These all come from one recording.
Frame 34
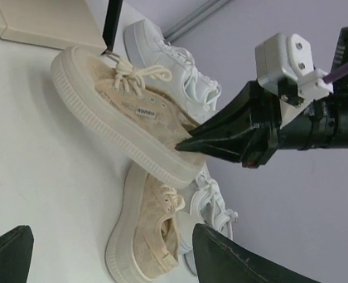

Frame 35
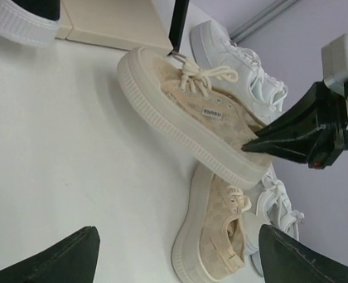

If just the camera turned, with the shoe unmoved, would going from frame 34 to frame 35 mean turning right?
No

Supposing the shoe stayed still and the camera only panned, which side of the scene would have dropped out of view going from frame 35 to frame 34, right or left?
Left

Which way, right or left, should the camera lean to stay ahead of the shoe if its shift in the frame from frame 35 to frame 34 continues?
Left

